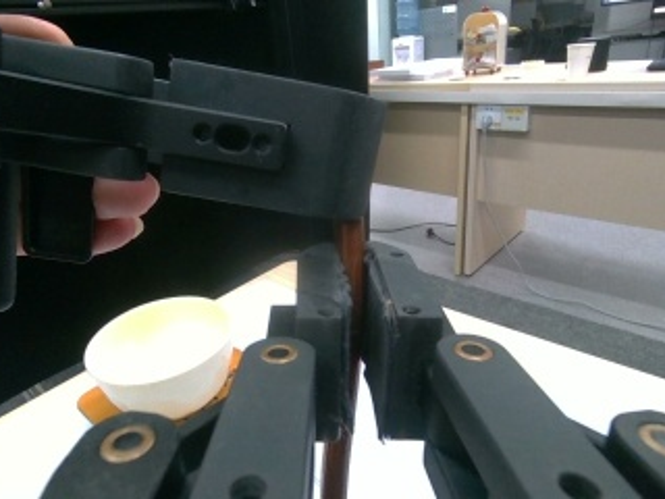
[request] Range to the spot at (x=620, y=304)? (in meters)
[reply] 1.630m
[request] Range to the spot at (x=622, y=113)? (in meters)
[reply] 1.309m
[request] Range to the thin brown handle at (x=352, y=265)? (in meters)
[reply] 0.121m
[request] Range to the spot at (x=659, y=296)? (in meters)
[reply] 1.657m
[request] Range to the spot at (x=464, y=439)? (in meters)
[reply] 0.076m
